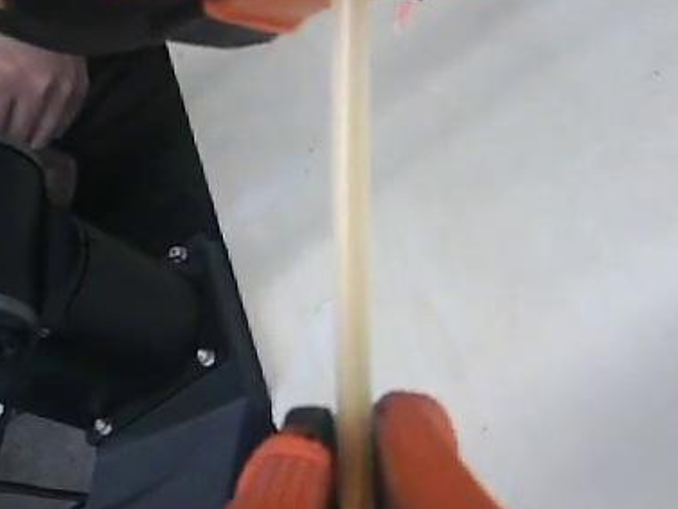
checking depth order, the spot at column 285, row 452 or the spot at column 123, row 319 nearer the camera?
The spot at column 285, row 452.
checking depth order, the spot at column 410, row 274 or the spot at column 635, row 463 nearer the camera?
The spot at column 635, row 463.
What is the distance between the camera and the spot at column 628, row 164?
42.8 centimeters.
